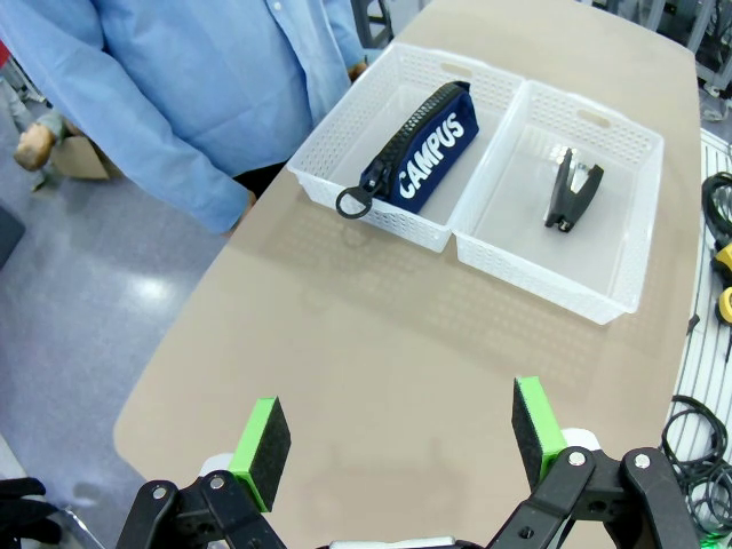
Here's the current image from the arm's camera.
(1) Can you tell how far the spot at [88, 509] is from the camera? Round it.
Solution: Roughly 49 inches from the viewpoint.
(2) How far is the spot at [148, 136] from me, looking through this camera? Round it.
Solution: It's roughly 18 inches from the lens.
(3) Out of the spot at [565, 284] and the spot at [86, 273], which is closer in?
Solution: the spot at [565, 284]
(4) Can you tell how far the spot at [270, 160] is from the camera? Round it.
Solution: That's 26 inches.
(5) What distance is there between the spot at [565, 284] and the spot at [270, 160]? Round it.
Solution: About 20 inches apart.
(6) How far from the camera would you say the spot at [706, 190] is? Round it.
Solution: Its depth is about 24 inches.
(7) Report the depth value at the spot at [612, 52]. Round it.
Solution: The depth is 25 inches.
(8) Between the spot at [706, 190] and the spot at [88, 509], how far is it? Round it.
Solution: approx 88 inches
